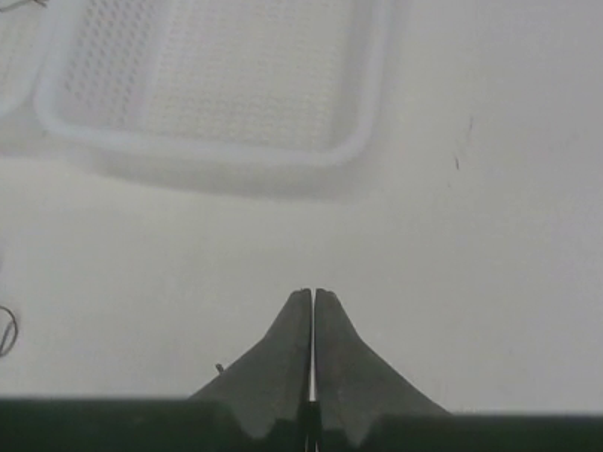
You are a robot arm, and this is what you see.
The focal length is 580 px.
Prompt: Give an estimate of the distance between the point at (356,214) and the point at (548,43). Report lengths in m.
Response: 0.280 m

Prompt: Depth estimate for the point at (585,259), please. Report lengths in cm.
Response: 51.5 cm

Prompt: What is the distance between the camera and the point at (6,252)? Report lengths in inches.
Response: 21.4 in

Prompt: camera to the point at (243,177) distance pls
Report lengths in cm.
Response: 55.7 cm

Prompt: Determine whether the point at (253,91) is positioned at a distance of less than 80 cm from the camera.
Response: yes

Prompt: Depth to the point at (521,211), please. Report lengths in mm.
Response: 535 mm

